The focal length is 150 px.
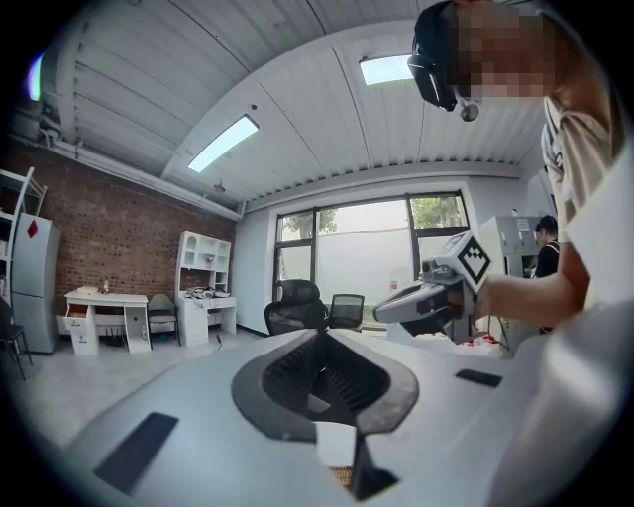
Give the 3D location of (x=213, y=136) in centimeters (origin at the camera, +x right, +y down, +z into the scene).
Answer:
(-140.0, -156.1, 143.5)

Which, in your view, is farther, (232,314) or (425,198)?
(232,314)

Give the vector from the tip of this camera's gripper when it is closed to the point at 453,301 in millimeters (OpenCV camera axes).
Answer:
(182, 15, 53)

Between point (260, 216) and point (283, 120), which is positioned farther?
point (260, 216)

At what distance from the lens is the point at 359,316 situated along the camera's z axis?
1.898 m

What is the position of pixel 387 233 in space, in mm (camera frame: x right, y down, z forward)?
(1179, -340, 2403)

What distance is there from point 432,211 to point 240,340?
4.143 metres

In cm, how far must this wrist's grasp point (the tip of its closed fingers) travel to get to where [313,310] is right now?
109.5

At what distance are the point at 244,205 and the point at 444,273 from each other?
3.830 m

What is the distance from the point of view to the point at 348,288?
253.8cm

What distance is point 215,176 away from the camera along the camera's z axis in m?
2.284

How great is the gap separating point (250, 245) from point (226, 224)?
0.879 meters

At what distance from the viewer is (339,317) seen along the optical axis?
2050 mm

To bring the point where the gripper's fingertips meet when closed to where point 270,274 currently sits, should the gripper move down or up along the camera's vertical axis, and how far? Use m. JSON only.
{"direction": "down", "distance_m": 0.406}

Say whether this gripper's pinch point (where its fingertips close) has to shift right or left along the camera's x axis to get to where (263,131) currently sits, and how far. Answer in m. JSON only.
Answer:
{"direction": "left", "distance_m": 0.709}

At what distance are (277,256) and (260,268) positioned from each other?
0.465 m

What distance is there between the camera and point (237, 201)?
326.3cm

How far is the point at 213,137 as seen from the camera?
4.756ft

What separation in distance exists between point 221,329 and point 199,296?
115.3cm

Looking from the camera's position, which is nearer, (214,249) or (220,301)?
(220,301)

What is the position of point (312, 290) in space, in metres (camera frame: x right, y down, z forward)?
(-0.048, 0.294, 1.141)

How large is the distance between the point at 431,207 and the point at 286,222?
2882mm

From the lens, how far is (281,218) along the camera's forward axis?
130.94 inches

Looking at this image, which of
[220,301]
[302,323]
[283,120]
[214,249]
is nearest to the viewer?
[302,323]

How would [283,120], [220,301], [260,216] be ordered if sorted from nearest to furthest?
[283,120] → [220,301] → [260,216]

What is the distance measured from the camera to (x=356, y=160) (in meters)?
2.069

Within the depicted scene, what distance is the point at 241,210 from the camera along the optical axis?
3.229 metres
